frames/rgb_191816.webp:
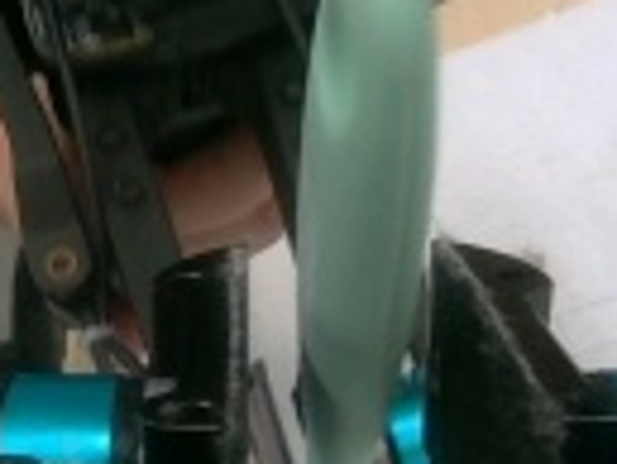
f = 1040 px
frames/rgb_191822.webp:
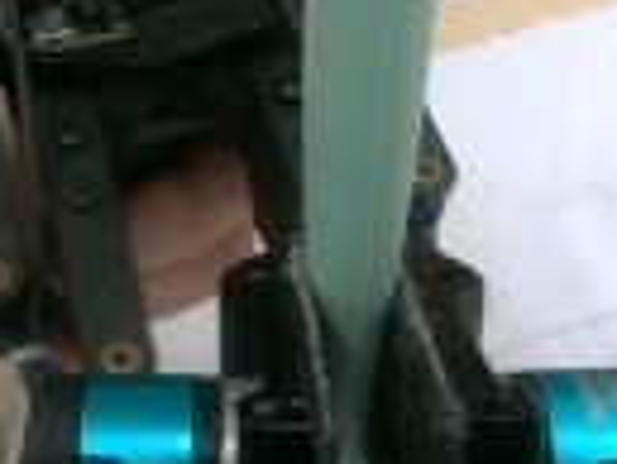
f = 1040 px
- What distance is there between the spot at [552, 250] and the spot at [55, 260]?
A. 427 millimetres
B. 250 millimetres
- B
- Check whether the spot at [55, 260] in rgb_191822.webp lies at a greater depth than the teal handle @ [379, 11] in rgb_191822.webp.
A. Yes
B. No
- A
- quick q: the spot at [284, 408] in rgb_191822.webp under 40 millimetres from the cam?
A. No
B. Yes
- A
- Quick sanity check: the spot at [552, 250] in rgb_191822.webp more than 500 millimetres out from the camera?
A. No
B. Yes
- A
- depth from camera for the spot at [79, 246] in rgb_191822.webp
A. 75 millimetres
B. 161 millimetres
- B
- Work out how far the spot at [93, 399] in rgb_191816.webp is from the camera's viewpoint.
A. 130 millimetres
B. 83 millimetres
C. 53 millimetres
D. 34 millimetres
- B
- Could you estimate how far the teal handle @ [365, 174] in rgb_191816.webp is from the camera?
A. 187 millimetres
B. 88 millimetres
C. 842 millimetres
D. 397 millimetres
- B
